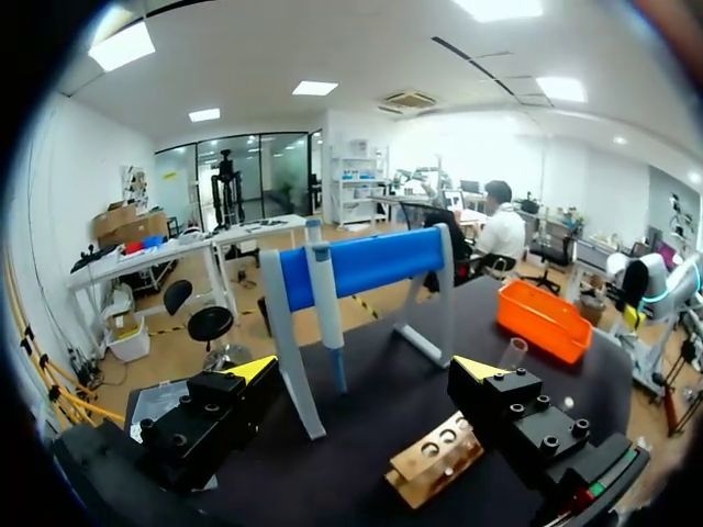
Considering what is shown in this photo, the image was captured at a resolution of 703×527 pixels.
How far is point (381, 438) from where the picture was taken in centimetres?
29.5

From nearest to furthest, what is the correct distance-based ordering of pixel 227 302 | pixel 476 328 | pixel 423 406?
pixel 423 406, pixel 476 328, pixel 227 302

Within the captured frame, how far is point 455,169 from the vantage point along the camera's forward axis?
210.28 inches

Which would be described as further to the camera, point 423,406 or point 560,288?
point 560,288

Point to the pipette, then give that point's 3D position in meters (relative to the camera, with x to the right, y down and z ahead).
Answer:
[326, 309], at (-0.039, 0.037, 0.251)

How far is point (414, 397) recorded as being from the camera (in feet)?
1.21

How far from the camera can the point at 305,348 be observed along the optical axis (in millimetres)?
482

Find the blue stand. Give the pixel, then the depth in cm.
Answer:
(374, 258), 30.7 cm

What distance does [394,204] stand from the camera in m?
3.14

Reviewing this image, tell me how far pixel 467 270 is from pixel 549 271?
258.8 centimetres

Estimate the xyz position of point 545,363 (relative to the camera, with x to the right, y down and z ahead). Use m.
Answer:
(0.429, 0.210, 0.396)

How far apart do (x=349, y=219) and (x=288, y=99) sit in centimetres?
275.0

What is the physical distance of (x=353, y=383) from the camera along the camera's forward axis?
40.0 cm

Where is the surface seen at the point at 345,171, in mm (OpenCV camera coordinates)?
(-354, -2071, 4353)

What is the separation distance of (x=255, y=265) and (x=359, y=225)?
242.7 centimetres

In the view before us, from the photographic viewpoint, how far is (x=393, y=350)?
485 mm

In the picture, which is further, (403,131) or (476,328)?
(403,131)

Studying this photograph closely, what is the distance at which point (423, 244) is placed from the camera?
0.35 metres

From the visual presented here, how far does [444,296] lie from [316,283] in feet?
0.81
